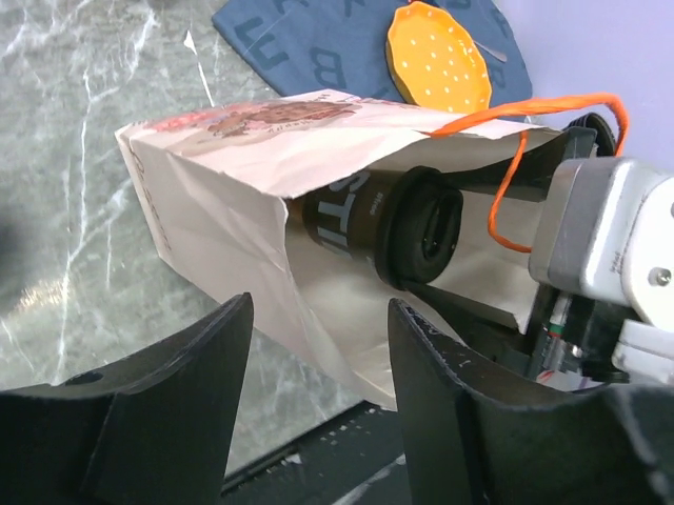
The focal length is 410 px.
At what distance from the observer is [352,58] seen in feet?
1.74

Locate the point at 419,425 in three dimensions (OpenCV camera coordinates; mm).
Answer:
(19, 39, 93)

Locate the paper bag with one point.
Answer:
(211, 179)

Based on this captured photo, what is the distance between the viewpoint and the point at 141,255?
0.36 meters

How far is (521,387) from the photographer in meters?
0.07

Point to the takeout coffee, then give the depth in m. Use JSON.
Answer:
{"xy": [390, 225], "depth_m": 0.257}

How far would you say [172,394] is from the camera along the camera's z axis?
0.258 ft

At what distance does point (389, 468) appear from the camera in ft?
1.43

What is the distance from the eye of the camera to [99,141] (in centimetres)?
36.5

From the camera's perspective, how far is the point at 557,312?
133mm

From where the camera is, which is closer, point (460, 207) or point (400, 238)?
point (400, 238)

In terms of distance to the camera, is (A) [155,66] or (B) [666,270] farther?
(A) [155,66]

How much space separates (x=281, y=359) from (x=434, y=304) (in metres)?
0.20

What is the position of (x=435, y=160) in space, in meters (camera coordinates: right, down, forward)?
(0.068, -0.065, 0.281)

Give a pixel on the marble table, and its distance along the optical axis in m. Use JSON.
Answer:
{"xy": [63, 136], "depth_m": 0.351}

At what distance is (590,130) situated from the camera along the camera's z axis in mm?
169

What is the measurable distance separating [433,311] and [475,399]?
214 mm

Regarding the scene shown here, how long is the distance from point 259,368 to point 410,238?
0.22m

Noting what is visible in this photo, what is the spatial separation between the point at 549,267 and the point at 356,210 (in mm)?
163

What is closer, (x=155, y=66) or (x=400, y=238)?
(x=400, y=238)
